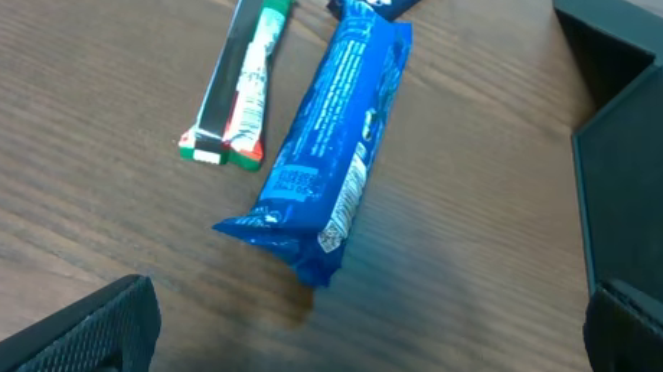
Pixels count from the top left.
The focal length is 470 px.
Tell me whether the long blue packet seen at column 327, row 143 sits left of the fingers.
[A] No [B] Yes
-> [B]
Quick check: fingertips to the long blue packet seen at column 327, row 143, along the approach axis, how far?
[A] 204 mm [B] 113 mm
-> [B]
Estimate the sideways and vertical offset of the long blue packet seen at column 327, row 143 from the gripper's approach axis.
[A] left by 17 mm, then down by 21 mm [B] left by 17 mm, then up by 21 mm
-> [A]
